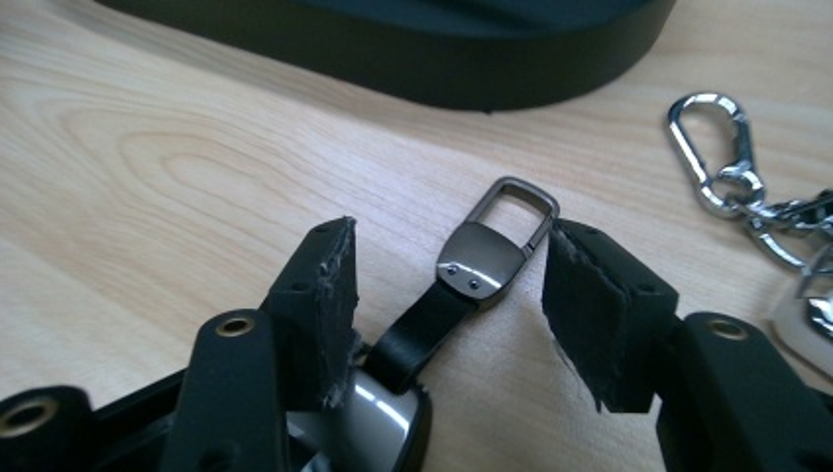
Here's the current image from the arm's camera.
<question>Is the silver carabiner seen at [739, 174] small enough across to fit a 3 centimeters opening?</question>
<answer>Yep.</answer>
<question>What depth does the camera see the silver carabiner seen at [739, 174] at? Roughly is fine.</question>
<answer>5 inches.</answer>
